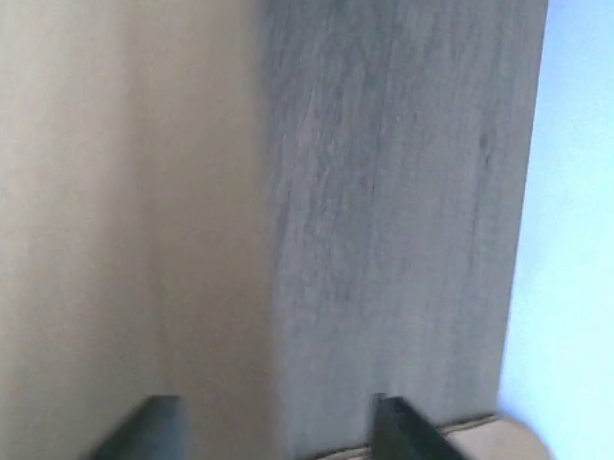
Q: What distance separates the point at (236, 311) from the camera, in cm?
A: 24.3
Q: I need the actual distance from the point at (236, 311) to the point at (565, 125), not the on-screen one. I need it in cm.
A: 39.9
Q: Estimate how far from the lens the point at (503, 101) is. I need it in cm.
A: 44.5
